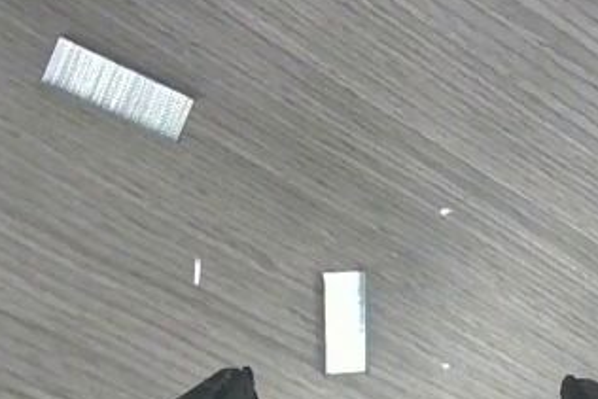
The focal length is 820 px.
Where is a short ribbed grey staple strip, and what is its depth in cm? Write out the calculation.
Location: (108, 86)
Edge pixels: (51, 59), (183, 119)
Size in the image = √((183 − 51)² + (119 − 59)²) = 145 px
True size ≈ 3.4 cm
Depth = focal length × true size ÷ size in the image = 820 × 3.4 ÷ 145 = 19.2 cm
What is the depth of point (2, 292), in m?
0.209
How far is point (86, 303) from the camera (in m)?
0.214
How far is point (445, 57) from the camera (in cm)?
21.9
